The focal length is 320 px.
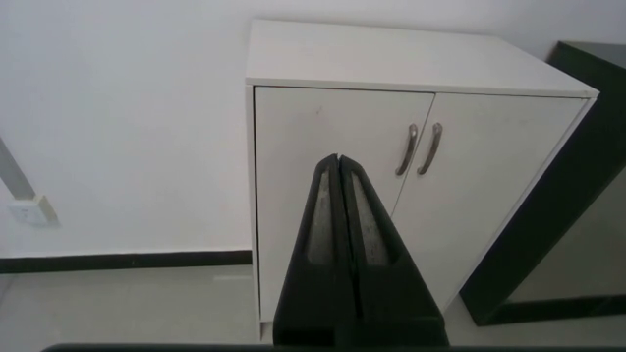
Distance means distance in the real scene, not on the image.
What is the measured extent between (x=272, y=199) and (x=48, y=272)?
32.47 inches

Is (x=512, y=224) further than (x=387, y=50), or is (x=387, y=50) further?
(x=512, y=224)

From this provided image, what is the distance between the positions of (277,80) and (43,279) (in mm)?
944

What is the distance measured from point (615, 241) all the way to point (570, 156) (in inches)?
10.23

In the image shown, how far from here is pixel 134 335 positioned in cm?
78.9

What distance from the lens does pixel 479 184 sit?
0.513 metres

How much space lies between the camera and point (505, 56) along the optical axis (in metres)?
0.516

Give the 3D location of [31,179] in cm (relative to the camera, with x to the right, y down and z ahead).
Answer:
(-61.6, 0.8, 69.9)

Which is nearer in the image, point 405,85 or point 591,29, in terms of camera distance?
point 405,85

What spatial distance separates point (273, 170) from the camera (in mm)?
427

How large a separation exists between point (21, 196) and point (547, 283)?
4.065ft

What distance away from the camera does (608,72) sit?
1.801 feet

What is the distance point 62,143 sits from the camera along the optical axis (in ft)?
2.141

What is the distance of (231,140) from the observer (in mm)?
690

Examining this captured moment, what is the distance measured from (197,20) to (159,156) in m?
0.303

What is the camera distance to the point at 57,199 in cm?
73.8

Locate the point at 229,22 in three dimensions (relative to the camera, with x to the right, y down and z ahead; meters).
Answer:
(-0.143, -0.263, 0.550)

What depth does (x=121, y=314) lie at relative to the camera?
822 mm

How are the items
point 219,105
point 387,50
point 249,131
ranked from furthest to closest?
point 219,105, point 387,50, point 249,131

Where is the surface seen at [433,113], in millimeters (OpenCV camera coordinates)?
(155, -80, 414)

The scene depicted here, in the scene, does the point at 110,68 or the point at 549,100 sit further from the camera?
the point at 110,68

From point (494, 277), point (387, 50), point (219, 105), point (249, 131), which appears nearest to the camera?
point (249, 131)

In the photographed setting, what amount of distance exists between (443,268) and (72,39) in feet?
2.651
